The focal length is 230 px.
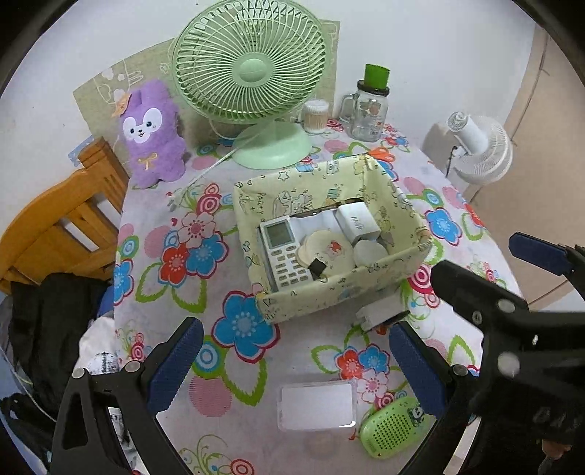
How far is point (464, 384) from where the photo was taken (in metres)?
0.052

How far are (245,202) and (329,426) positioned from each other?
0.274 metres

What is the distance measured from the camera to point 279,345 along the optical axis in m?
0.255

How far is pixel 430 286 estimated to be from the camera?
11.27 inches

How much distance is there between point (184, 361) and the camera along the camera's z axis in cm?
8.5

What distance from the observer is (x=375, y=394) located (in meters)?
0.221

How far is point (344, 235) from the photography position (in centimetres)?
31.7

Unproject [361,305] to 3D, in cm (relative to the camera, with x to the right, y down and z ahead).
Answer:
(8.6, 6.5, 27.7)

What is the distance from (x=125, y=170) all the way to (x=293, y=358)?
0.555m

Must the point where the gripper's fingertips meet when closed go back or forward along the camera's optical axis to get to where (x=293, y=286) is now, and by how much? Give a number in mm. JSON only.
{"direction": "forward", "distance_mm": 130}

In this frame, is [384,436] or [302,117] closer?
[384,436]

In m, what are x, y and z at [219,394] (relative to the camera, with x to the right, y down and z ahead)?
(-0.091, 0.168, 0.223)

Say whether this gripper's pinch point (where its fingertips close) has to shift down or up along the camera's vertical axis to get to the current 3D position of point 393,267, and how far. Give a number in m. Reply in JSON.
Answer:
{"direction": "up", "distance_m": 0.022}

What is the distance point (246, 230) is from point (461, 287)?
19.3 cm

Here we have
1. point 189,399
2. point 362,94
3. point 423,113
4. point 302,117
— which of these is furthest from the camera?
point 423,113

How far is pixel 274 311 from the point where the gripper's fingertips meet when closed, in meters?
0.087

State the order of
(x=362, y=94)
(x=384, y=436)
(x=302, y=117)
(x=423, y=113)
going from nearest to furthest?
(x=384, y=436)
(x=362, y=94)
(x=302, y=117)
(x=423, y=113)

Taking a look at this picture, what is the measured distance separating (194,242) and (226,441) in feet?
0.950

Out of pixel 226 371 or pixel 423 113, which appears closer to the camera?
pixel 226 371

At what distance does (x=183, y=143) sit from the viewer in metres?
0.372

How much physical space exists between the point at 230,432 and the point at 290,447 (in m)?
0.073

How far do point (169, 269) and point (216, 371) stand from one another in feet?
0.549

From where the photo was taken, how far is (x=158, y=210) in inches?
14.28

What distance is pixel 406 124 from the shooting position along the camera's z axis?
0.604 metres

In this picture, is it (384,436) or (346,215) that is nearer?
(384,436)

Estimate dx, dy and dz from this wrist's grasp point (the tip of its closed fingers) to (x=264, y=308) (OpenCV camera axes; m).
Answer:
(-0.027, 0.014, 0.070)

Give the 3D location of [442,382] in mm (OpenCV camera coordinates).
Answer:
(52, 45, 57)
